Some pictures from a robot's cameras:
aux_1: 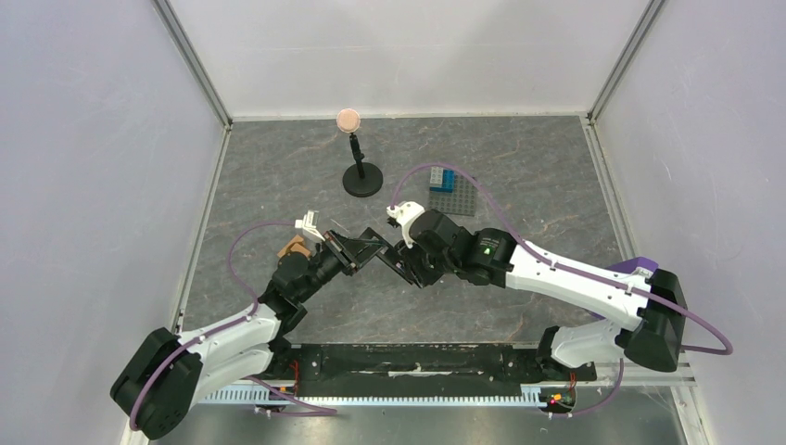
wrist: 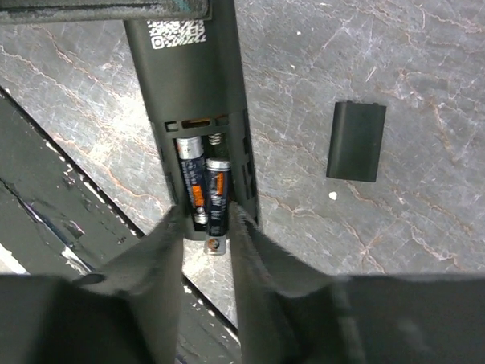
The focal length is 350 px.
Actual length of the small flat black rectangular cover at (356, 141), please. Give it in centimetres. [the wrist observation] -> That's around 6.1cm.
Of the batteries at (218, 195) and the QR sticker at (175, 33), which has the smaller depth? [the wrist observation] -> Closer: the QR sticker
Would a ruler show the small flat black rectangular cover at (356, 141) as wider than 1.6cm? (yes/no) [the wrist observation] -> Yes
